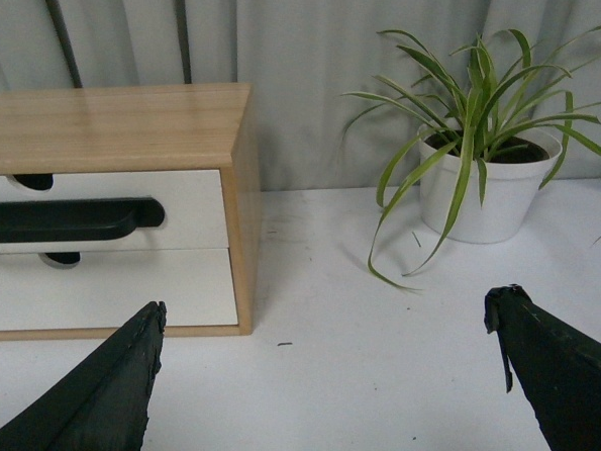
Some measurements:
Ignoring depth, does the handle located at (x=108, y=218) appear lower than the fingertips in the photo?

No.

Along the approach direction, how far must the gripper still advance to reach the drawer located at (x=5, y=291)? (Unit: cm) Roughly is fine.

Approx. 23 cm.

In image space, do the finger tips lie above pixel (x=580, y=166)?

No.

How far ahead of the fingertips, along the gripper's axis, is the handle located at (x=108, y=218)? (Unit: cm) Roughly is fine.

Still 21 cm.

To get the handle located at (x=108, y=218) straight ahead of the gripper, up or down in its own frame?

For pointing at the handle located at (x=108, y=218), the required vertical shift in the gripper's frame is down.

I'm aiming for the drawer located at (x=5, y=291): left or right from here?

Left, I think.

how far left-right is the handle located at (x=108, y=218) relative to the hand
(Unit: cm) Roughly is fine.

For the handle located at (x=108, y=218): 15 cm to the left.

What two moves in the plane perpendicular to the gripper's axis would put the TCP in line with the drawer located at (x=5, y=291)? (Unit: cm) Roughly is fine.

The alignment correction needed for the drawer located at (x=5, y=291) in the gripper frame is 29 cm to the left and 20 cm down.

